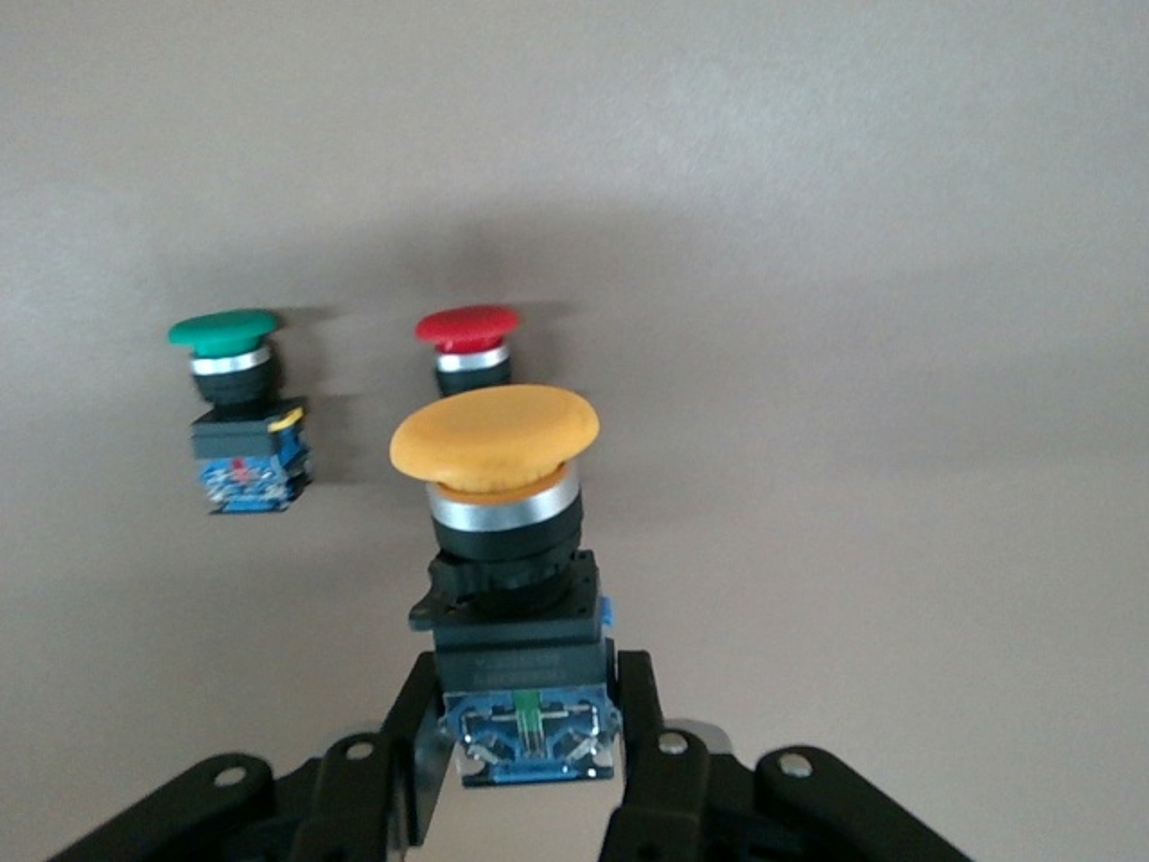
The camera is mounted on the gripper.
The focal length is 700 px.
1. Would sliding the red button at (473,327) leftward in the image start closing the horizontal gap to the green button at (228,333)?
yes
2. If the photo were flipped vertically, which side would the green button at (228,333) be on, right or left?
left
